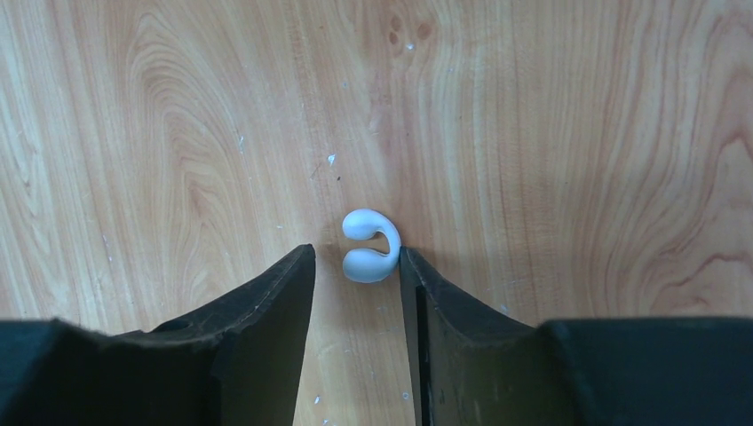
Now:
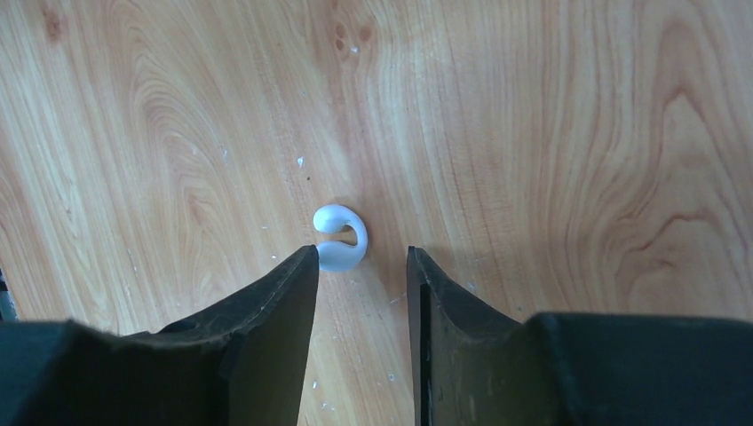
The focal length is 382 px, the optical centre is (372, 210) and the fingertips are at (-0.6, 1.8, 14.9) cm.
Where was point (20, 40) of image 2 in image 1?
out of view
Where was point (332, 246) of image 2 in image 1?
[363, 254]
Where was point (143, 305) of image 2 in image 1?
[116, 301]
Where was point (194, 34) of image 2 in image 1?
[220, 0]
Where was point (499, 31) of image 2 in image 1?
[568, 50]
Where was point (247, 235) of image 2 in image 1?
[257, 233]
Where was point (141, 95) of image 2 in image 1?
[142, 60]
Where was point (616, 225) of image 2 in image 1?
[658, 260]
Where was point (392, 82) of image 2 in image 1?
[447, 87]
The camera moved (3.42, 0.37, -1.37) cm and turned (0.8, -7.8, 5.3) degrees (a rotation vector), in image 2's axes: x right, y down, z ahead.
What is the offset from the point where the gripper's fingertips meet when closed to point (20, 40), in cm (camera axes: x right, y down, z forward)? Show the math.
In image 1: out of view, so can't triangulate
Depth ~ 21.0 cm
Right of the camera ~ -19.5 cm
Down from the camera ~ -9.5 cm
From the fingertips = (right, down, depth) - fingertips = (-19.5, -9.5, 21.0) - (-0.6, 1.8, 14.9) = (-18.9, -11.3, 6.1) cm
Would closing now pinch that exact spot? no
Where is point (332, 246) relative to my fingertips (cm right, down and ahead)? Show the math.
In image 1: (363, 254)
Lens distortion: small
Corrected for the turn = (363, 254) rotated by (-0.8, 7.8, -5.3) degrees = (420, 258)
Disparity in x = 420 - 332 = 88 px
Pixels from centre = 420 - 372 = 48 px
Depth = (focal length * move right - pixels from centre * move ahead) / disparity = (382 * 3.42 - 48 * (-1.37)) / 88 = (1306.44 - (-65.76)) / 88 = 1372.2 / 88 = 15.6 cm
Right of the camera = (x - centre x) * depth / focal length = (332 - 372) * 15.6 / 382 = -1.6 cm
Down from the camera = (y - centre y) * depth / focal length = (246 - 210) * 15.6 / 382 = 1.5 cm
From the fingertips = (right, down, depth) - fingertips = (-1.6, 1.5, 15.6) - (-0.6, 1.8, 14.9) = (-1.0, -0.3, 0.7) cm
Would closing now pinch that exact spot? maybe
